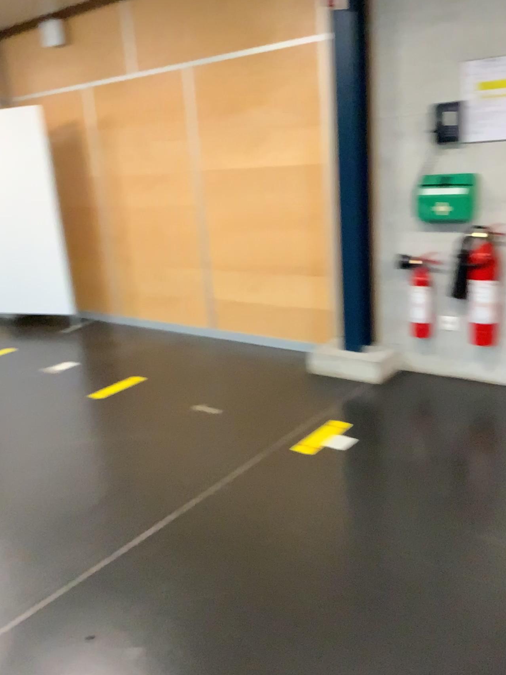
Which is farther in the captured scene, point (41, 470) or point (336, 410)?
point (336, 410)

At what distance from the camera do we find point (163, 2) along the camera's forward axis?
435 centimetres

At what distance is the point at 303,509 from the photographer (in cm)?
261

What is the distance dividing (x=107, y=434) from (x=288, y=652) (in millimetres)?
1877

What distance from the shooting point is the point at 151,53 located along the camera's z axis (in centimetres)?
461

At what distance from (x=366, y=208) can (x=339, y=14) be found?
1.16 m

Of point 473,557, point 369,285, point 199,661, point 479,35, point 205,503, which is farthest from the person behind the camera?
point 369,285

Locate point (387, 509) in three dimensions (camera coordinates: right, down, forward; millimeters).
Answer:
(537, 688, 2562)

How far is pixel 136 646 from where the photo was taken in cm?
194

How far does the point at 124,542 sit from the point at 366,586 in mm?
939

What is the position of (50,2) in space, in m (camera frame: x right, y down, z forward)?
(-1.46, -2.41, 4.55)

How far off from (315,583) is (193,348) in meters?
2.88

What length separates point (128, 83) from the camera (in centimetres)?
476

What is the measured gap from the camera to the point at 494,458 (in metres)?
2.87

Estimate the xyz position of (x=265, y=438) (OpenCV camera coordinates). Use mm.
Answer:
(62, 518, 3299)

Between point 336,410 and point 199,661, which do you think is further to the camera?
point 336,410

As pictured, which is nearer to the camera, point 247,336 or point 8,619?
point 8,619

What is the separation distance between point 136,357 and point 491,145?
2806 millimetres

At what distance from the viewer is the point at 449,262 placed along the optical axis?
3.82m

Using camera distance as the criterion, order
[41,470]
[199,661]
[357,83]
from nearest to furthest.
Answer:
[199,661] → [41,470] → [357,83]

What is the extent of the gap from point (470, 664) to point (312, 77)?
3.39m

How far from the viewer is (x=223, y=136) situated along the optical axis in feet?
15.1

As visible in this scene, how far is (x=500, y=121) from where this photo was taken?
132 inches
